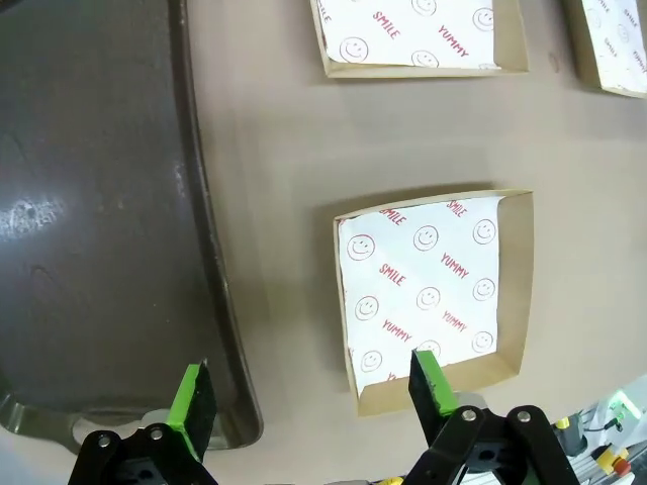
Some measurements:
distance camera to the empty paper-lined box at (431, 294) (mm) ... 247
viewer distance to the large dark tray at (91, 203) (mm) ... 208
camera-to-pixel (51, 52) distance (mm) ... 176
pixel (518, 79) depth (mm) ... 220
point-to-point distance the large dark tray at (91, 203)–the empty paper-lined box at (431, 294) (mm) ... 239
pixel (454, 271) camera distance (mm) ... 244
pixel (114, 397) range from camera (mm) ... 250
